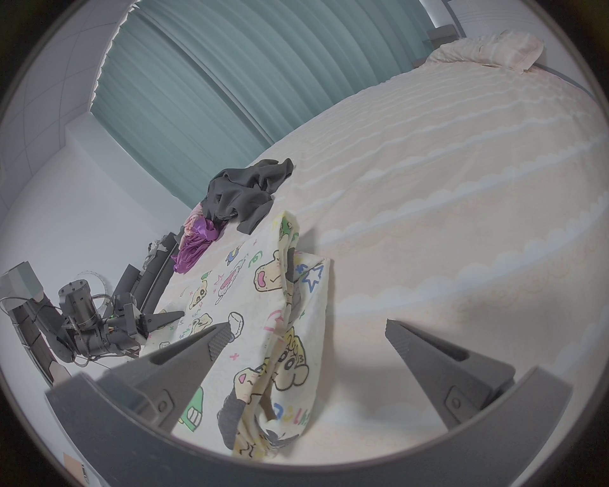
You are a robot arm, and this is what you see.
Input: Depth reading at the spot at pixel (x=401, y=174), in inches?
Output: 6.5 inches
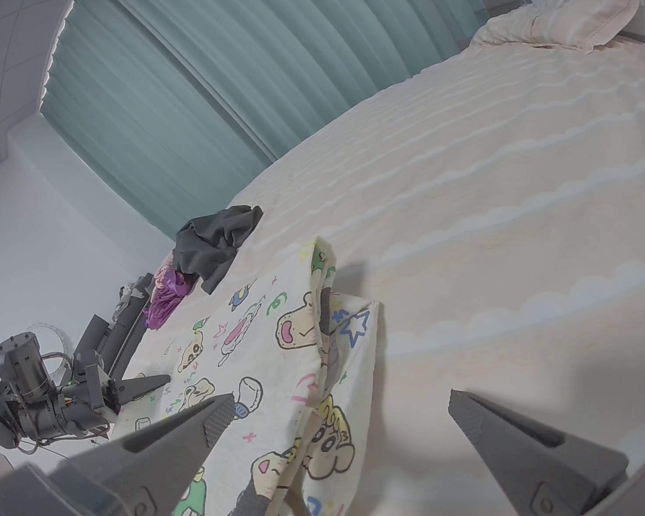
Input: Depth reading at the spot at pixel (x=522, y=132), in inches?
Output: 6.7 inches
